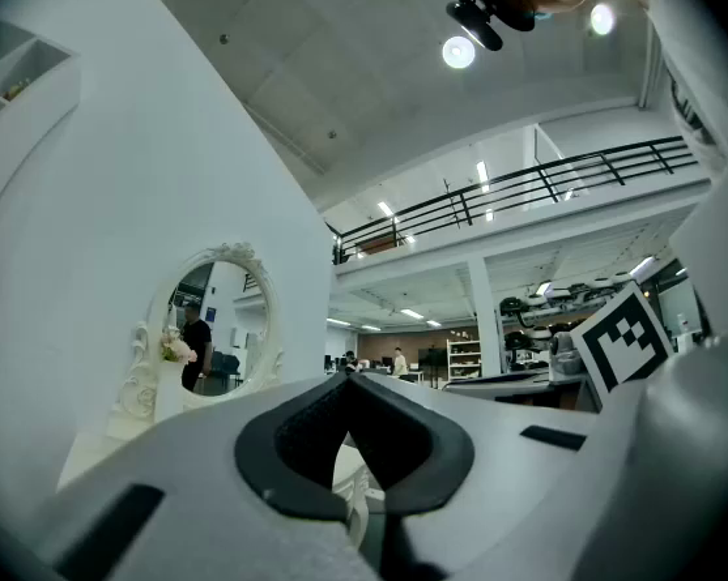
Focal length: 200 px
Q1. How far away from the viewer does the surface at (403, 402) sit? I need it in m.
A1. 0.077

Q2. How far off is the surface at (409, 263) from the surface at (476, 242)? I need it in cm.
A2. 89.8

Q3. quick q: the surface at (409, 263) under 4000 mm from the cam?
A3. Yes

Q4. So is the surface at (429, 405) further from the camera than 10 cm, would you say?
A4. No

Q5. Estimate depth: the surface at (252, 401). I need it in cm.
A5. 7.0

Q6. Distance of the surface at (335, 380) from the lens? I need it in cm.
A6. 9.8

